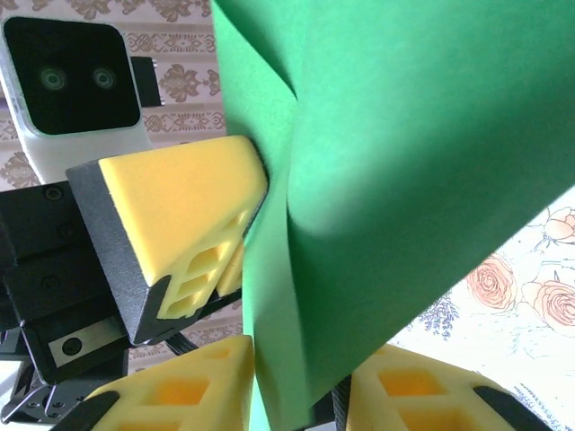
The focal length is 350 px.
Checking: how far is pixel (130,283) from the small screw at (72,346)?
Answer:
About 53 mm
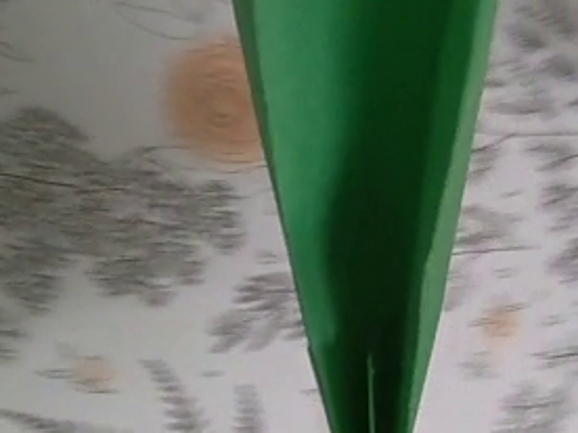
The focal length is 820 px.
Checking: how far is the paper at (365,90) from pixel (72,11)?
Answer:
About 190 mm
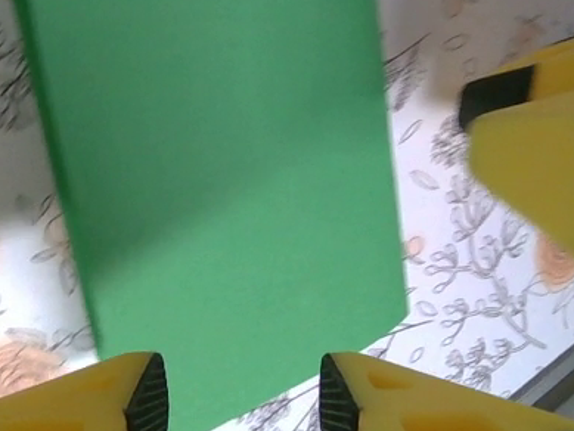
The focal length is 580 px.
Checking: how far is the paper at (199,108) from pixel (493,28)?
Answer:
About 121 mm
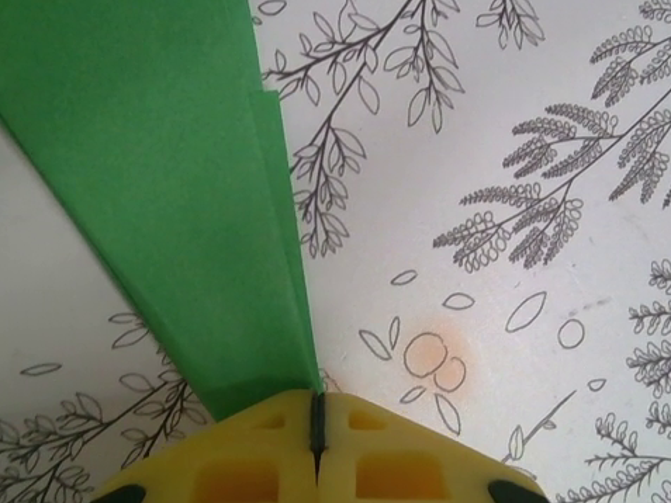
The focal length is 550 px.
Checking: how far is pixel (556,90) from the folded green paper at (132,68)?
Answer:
About 84 mm
